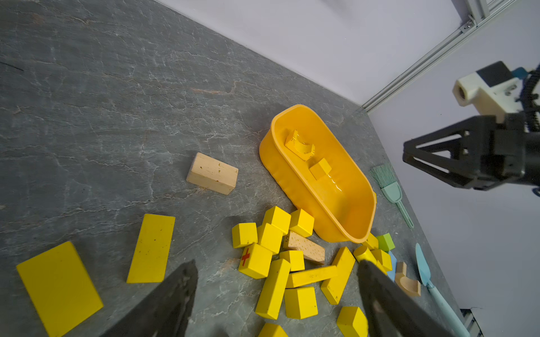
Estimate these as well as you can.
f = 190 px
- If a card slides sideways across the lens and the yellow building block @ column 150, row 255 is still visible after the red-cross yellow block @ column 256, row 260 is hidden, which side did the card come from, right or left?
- right
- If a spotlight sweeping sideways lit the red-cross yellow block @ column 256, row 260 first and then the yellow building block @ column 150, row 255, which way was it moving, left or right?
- left
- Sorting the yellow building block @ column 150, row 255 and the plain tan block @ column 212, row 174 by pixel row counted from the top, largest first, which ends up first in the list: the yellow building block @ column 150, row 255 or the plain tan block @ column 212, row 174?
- the yellow building block
